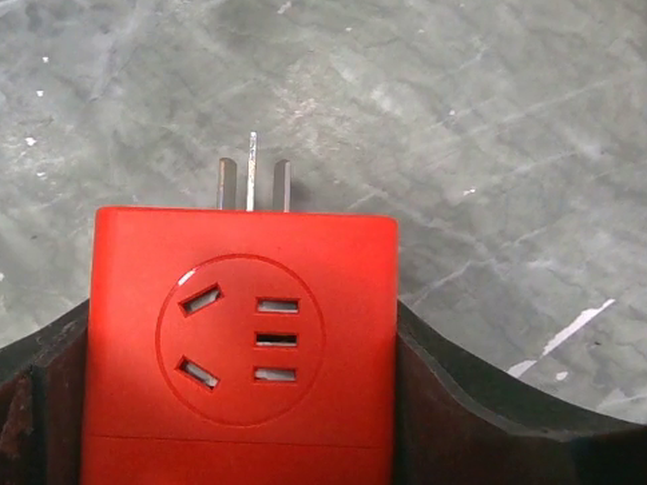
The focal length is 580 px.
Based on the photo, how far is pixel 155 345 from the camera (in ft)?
0.318

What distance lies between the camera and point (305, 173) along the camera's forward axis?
0.172 meters

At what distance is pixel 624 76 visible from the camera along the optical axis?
0.550 feet

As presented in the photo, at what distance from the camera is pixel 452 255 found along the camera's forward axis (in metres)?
0.172

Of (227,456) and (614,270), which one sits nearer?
(227,456)

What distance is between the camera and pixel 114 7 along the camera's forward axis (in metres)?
0.172

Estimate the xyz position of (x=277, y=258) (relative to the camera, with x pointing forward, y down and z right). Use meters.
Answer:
(0.107, 0.003, -0.009)

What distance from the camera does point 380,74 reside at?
170 mm

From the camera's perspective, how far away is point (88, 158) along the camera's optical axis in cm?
17.5

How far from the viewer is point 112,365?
4.01 inches

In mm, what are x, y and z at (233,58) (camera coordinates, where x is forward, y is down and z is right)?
(171, -55, -27)

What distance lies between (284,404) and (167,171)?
0.096 meters

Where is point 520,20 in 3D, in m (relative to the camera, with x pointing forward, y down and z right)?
(0.168, -0.063, 0.055)

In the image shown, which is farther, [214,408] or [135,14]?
[135,14]

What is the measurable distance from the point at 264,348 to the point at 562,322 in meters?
0.103

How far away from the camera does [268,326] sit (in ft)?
0.345

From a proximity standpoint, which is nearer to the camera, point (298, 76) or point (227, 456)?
point (227, 456)

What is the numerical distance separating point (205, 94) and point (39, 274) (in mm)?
78

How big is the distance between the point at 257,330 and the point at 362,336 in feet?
0.063

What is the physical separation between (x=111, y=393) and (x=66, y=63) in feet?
0.434

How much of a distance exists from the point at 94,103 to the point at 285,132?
6.1 centimetres
